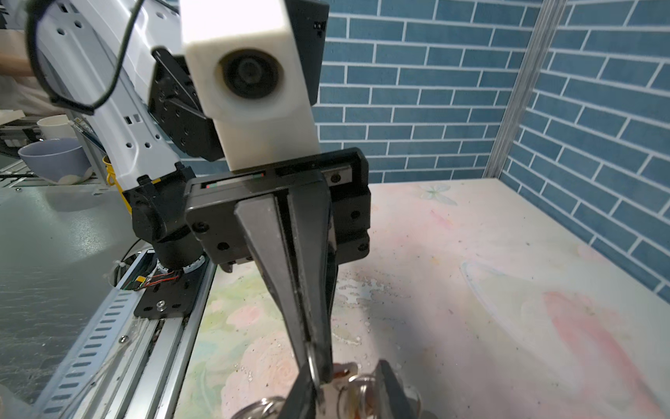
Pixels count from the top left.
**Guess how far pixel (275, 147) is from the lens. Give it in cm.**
13.8

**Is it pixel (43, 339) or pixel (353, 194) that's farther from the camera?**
pixel (43, 339)

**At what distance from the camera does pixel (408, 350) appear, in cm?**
32.2

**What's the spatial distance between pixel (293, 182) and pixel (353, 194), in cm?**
3.6

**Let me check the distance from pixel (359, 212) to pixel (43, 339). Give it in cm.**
43.7

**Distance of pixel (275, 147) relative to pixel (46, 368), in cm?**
39.1

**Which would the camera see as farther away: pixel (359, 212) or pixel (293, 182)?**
pixel (359, 212)

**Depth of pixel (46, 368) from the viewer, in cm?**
29.9

